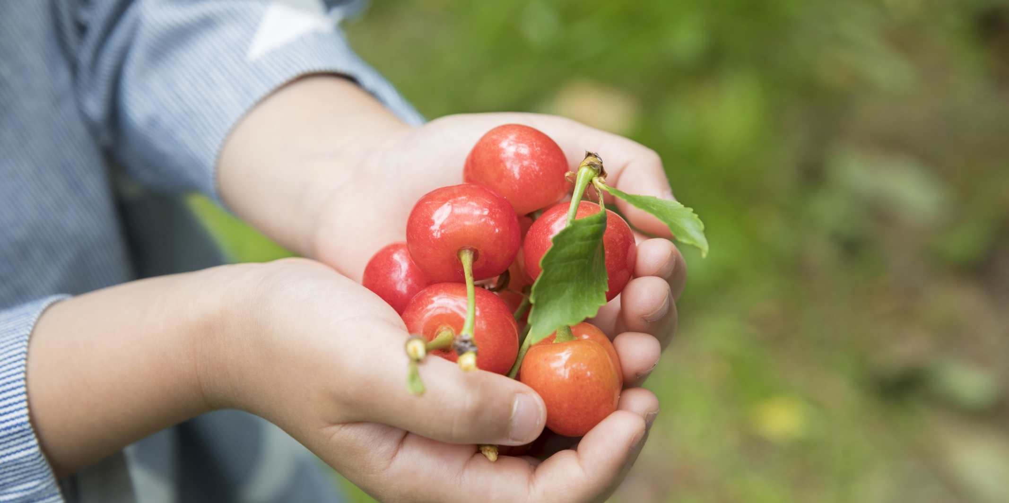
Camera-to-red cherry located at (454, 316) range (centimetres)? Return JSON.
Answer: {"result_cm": 19.5}
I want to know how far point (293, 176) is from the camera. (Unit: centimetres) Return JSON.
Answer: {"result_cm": 25.4}
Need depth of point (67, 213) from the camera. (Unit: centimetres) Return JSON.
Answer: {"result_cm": 25.2}
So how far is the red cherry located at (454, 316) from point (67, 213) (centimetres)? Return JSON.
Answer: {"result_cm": 11.8}
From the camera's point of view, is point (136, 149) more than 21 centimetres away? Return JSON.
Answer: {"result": true}
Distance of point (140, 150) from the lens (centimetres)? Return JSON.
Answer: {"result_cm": 28.2}
